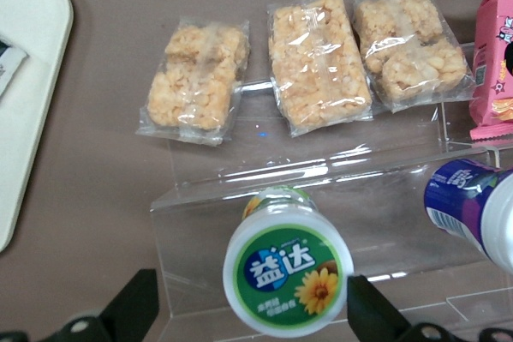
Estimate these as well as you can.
1. Always grabbing the leftmost remaining item in view, which of the green gum near (288, 271) or the blue-lidded gum bottle near (500, 208) gets picked second?
The blue-lidded gum bottle.
2. Wedging a spacer between the blue-lidded gum bottle near (500, 208) and the green gum near (288, 271), should it be placed just left or right of the green gum near (288, 271) in the image?
Right.
